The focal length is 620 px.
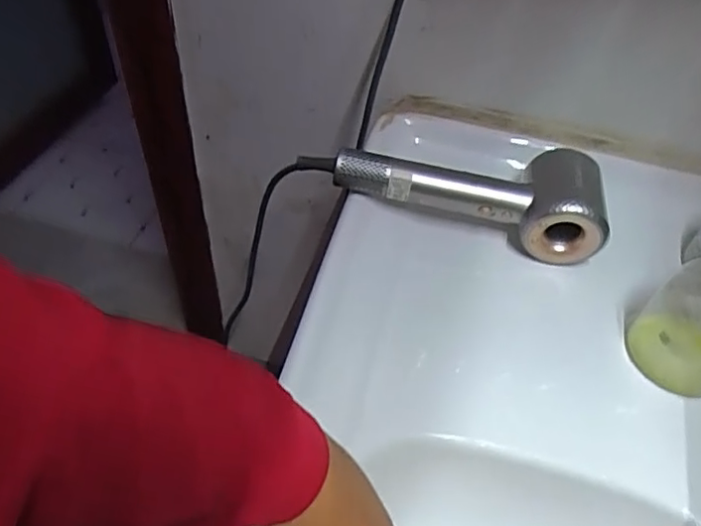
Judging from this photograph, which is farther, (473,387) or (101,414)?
(473,387)

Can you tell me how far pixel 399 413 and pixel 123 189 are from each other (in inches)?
47.34

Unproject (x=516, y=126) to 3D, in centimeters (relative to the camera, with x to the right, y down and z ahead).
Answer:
(17.7, -14.5, 65.7)

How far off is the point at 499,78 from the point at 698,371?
0.413 metres

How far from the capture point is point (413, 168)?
1.909 ft

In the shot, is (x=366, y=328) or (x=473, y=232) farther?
(x=366, y=328)

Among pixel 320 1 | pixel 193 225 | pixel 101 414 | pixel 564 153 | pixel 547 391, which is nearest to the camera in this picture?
pixel 101 414

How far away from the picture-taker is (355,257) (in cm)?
65.2

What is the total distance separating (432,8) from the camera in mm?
623

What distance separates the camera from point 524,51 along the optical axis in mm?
698

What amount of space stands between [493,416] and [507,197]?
246mm

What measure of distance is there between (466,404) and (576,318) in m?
0.156

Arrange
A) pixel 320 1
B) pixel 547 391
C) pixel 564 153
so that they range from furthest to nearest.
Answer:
pixel 320 1
pixel 547 391
pixel 564 153

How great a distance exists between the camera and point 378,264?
0.649 m

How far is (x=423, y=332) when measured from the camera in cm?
67.7

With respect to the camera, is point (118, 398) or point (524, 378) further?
point (524, 378)

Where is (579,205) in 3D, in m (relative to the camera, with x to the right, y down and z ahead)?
(0.197, -0.049, 0.531)

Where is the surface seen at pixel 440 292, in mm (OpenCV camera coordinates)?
(95, 31, 652)

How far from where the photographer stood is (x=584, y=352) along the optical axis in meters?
0.616

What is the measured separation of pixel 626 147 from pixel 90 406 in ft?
2.009

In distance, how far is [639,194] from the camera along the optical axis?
64.0 cm

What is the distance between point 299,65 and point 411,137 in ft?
1.207

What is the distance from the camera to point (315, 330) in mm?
697
